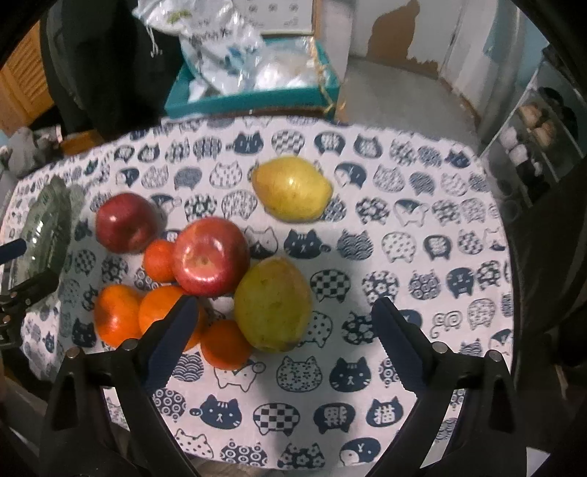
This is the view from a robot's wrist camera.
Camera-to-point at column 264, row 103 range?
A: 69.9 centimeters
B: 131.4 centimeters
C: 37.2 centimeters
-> C
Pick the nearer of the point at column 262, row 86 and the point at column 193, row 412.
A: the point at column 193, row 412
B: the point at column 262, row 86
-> A
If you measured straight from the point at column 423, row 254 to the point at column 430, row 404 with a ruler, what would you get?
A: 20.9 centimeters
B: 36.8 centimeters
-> A
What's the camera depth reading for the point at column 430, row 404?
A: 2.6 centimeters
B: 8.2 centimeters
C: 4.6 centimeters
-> C
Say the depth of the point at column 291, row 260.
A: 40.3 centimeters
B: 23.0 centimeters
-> B
